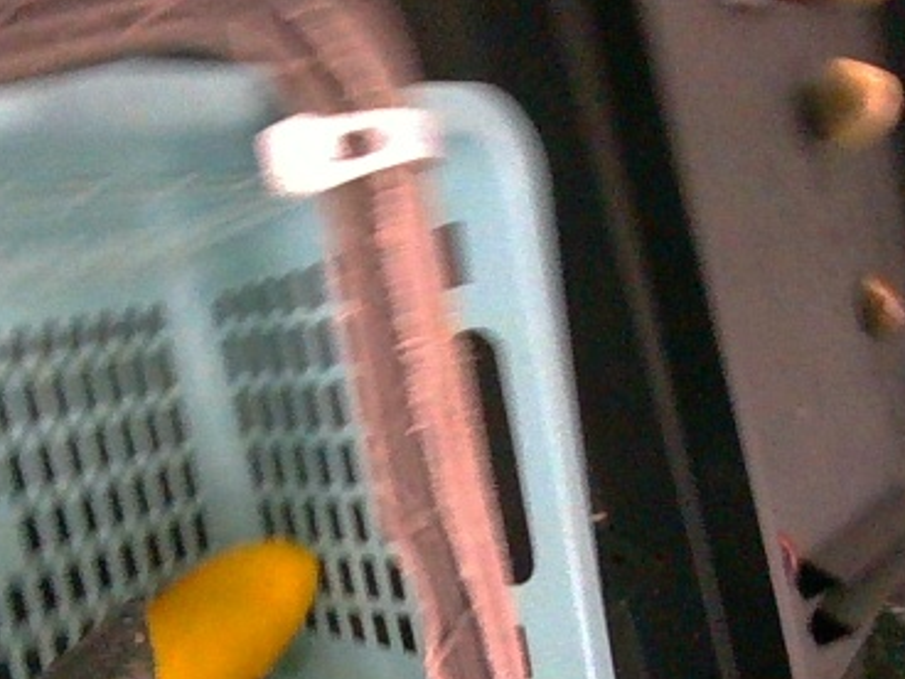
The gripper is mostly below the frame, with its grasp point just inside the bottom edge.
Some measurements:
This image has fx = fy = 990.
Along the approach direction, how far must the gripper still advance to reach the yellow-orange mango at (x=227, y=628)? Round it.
24 cm.

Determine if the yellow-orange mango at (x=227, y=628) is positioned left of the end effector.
Yes.

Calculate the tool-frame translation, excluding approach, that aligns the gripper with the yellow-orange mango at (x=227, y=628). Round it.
Left 9 cm, then down 21 cm.

